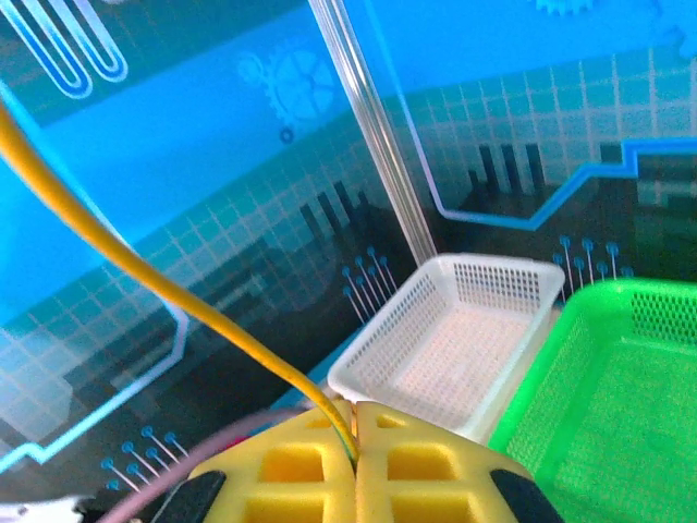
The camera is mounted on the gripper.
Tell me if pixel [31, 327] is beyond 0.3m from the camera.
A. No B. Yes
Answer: B
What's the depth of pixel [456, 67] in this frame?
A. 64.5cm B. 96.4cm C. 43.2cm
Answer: A
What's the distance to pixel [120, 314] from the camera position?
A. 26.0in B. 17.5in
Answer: A
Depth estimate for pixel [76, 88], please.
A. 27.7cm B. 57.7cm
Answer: B
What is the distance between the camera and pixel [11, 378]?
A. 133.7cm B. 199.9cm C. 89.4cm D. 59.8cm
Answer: D
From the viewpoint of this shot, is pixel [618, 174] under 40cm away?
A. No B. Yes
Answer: A
